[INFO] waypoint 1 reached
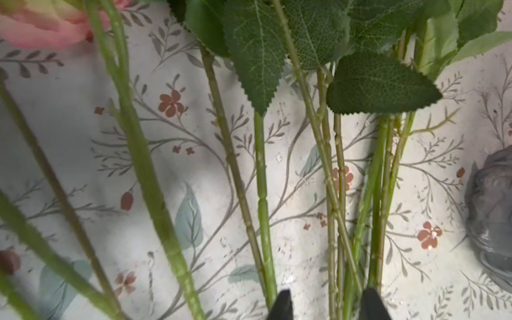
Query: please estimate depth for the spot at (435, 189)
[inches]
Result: 7.8 inches
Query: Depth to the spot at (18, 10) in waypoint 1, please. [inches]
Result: 5.7 inches
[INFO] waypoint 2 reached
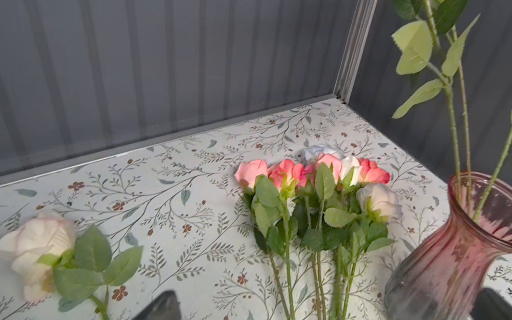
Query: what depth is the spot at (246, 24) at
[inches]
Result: 24.6 inches
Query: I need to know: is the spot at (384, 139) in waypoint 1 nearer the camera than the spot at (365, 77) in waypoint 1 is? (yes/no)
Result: No
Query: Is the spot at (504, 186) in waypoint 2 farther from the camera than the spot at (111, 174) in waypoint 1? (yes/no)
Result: Yes
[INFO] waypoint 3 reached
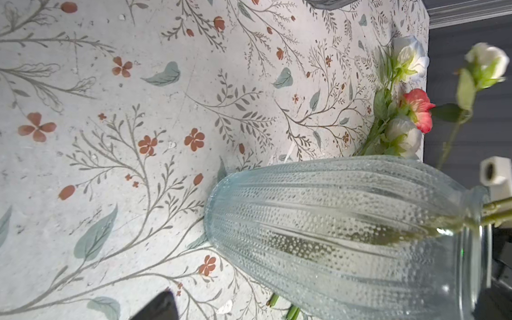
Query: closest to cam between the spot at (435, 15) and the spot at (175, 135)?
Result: The spot at (175, 135)
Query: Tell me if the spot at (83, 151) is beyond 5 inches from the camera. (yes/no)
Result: Yes
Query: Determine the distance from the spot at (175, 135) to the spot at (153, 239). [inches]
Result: 2.7 inches
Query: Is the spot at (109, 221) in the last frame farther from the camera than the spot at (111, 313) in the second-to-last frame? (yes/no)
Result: No
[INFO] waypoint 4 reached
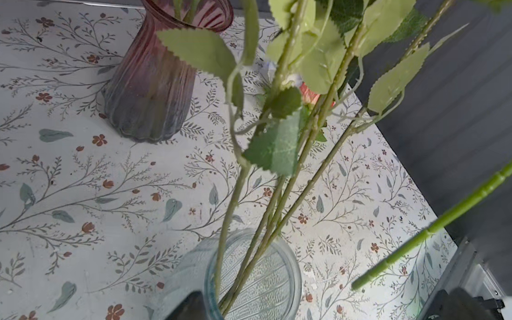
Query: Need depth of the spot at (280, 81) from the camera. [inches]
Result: 5.3 inches
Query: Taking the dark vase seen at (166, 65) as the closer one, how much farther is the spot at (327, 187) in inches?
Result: 8.5 inches
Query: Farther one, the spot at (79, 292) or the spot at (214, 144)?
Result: The spot at (214, 144)
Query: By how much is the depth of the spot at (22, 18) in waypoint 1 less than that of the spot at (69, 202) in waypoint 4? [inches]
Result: 10.6 inches
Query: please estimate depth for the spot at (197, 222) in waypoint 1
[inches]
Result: 7.2 inches
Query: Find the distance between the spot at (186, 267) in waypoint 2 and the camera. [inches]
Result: 18.1 inches
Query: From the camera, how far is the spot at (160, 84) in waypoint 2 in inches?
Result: 24.2 inches
